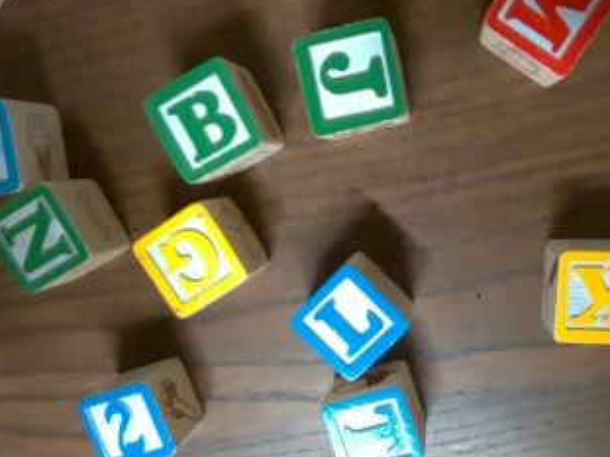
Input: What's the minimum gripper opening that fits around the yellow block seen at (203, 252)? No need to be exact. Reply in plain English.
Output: The true width of the yellow block seen at (203, 252) is 38 mm.
